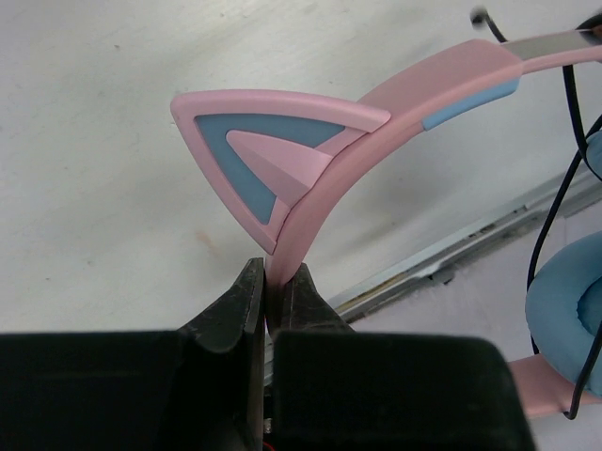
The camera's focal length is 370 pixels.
<question>I'm trying to figure out if the ear cup located at column 564, row 291 or the cat ear located at column 273, row 150 is closer to the camera. Which? Format: JSON</question>
<answer>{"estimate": "cat ear"}</answer>
<question>The surface at column 485, row 147 or the surface at column 272, row 135, farther from camera? Format: JSON</question>
<answer>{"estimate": "surface at column 485, row 147"}</answer>
<question>Quick one: depth of the pink headband located at column 414, row 89? (Unit: cm) Format: JSON</question>
<answer>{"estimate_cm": 9.3}</answer>
